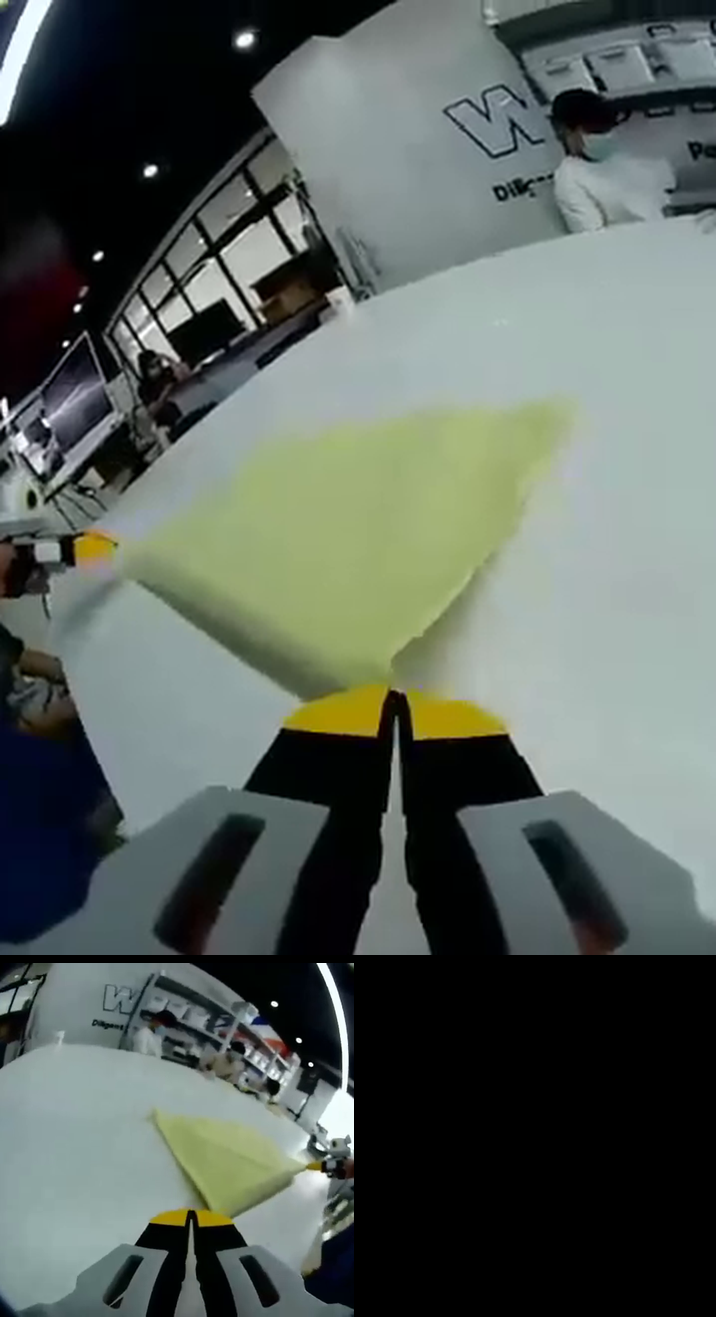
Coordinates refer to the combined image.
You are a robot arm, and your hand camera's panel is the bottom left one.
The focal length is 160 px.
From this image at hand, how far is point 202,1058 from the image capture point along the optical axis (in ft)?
6.31

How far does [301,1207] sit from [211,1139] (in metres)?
0.25

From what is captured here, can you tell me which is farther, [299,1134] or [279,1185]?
[299,1134]

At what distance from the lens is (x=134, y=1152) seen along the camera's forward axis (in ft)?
0.68

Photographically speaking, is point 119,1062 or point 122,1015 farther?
point 122,1015

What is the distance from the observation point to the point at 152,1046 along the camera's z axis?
1409 millimetres

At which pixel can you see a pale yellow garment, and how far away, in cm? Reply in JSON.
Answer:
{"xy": [225, 1159], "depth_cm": 26.9}

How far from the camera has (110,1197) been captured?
140mm

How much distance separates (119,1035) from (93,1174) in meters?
2.74

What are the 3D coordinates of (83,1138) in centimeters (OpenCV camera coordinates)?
(-12.7, -0.3, 18.7)

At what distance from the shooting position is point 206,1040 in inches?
106.29

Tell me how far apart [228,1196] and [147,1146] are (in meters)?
0.13

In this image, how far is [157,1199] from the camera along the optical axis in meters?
0.16

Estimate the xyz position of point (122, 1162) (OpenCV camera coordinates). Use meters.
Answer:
(-0.067, 0.027, 0.183)

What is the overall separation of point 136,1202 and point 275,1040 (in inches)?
196.90

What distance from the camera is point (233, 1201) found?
7.52 inches

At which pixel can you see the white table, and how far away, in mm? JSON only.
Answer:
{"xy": [59, 1147], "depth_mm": 156}

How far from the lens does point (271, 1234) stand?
0.16 m

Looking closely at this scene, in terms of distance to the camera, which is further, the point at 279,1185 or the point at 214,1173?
the point at 279,1185
